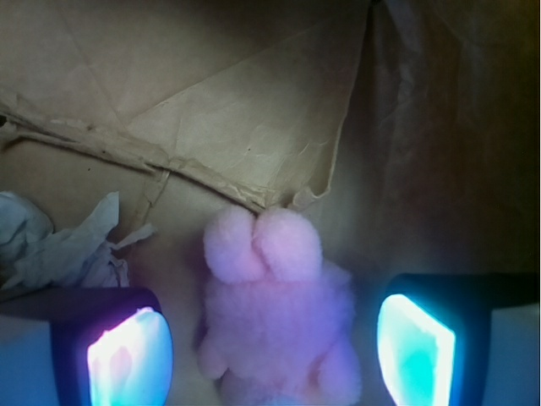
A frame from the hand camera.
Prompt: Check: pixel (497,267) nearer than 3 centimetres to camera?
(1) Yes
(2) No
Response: (2) No

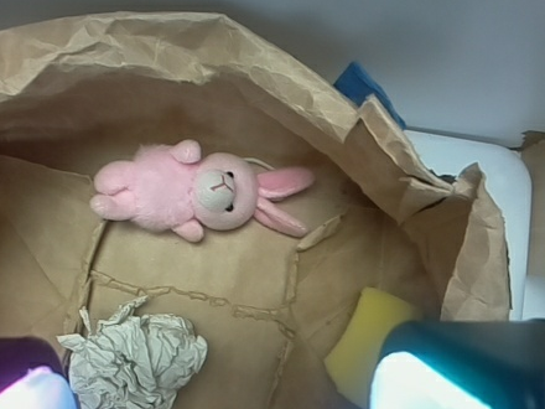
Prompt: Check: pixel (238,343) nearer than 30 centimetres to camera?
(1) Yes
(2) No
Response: (1) Yes

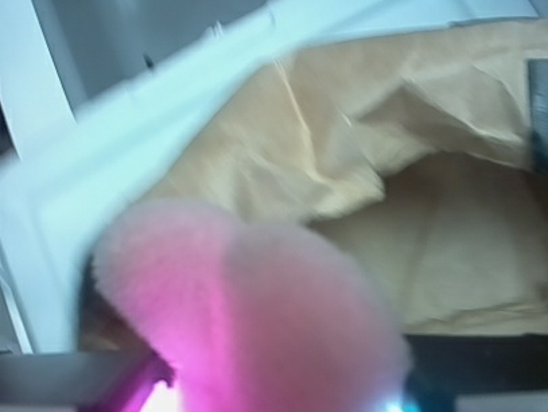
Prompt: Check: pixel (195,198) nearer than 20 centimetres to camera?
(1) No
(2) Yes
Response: (2) Yes

